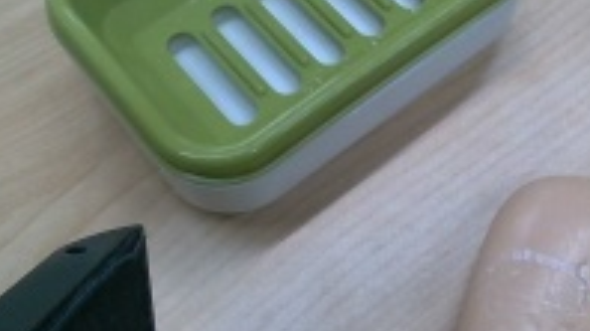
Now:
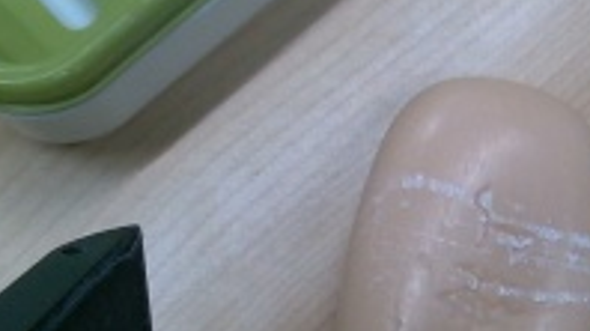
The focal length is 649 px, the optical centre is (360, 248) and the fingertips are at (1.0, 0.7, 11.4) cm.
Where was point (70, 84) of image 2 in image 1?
[244, 164]
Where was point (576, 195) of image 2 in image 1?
out of view
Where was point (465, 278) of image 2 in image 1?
out of view
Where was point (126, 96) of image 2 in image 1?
[281, 178]
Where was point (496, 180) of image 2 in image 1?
out of view
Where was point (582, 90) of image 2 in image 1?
out of view
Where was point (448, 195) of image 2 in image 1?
[552, 267]
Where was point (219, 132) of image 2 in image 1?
[348, 213]
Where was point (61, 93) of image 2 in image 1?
[234, 171]
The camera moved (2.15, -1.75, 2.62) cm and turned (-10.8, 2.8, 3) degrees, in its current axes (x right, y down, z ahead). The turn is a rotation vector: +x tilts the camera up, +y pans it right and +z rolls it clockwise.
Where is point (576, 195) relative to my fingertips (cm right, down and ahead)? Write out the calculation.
Same point in image 1: out of view, so can't triangulate
Depth by eye ≈ 14.2 cm
Right of the camera = (x − centre x) × depth ÷ focal length = (576 − 360) × 14.2 ÷ 649 = 4.7 cm
Down from the camera = (y − centre y) × depth ÷ focal length = (195 − 248) × 14.2 ÷ 649 = -1.2 cm
From the fingertips = (right, down, depth) − fingertips = (4.7, -1.2, 14.2) − (1.0, 0.7, 11.4) = (3.7, -1.9, 2.8) cm
Would closing now pinch that exact spot? no
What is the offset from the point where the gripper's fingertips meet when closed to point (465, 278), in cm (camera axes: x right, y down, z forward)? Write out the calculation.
Same point in image 1: out of view, so can't triangulate
Depth by eye ≈ 13.7 cm
Right of the camera = (x − centre x) × depth ÷ focal length = (465 − 360) × 13.7 ÷ 649 = 2.2 cm
Down from the camera = (y − centre y) × depth ÷ focal length = (278 − 248) × 13.7 ÷ 649 = 0.6 cm
From the fingertips = (right, down, depth) − fingertips = (2.2, 0.6, 13.7) − (1.0, 0.7, 11.4) = (1.2, -0.1, 2.3) cm
Would closing now pinch that exact spot? no
